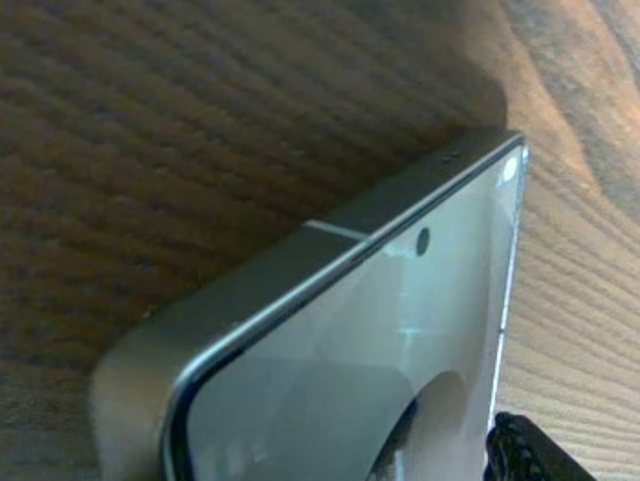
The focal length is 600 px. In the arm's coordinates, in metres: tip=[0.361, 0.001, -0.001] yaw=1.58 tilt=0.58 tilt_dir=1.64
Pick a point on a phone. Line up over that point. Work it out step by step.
Phone: at (292, 395)
Spot straight below the gripper: (362, 448)
Gap right in the image: about -0.017 m
Gap up in the image: about 0.025 m
Image right, in the arm's axes = (cos(yaw), sin(yaw)) = (cos(1.58), sin(1.58)) = (-0.009, 1.000)
Image up, in the arm's axes = (-sin(yaw), cos(yaw)) = (-1.000, -0.009)
Move = gap right * image right + gap up * image up = -0.017 * (-0.009, 1.000) + 0.025 * (-1.000, -0.009) = (-0.025, -0.017) m
New position = tip + move = (0.361, 0.001) + (-0.025, -0.017) = (0.336, -0.016) m
Distance to move = sqrt((-0.025)^2 + (-0.017)^2) = 0.030 m
Lined up before the move (within 0.02 m)? 0.030 >= 0.02, so no
